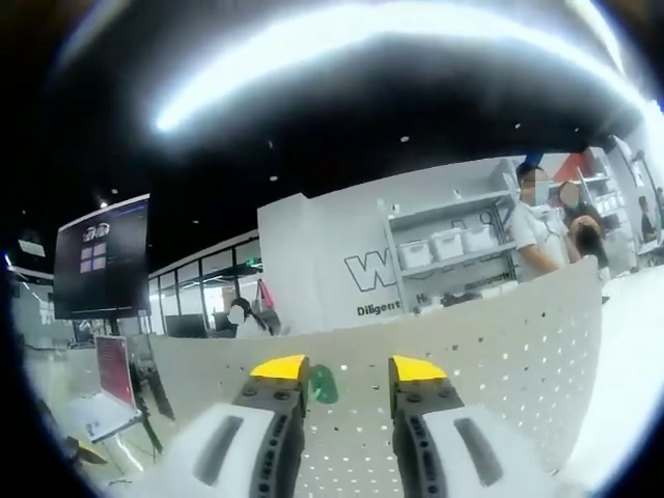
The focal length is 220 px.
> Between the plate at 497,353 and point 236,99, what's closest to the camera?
The plate at 497,353
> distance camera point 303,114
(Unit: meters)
1.74 m
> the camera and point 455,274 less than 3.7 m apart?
Yes
